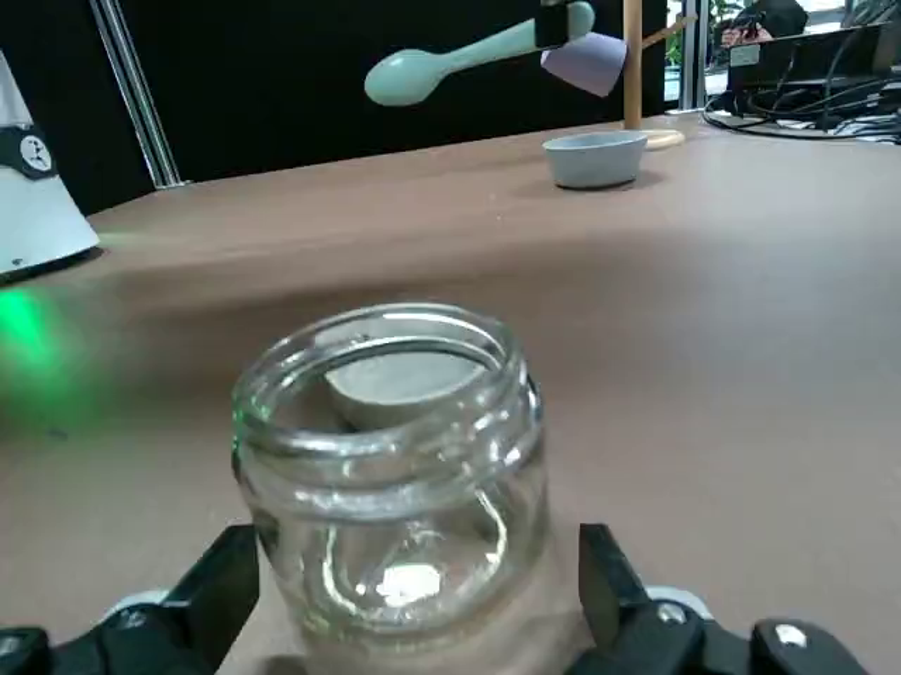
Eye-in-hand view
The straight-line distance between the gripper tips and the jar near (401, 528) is 6 mm.
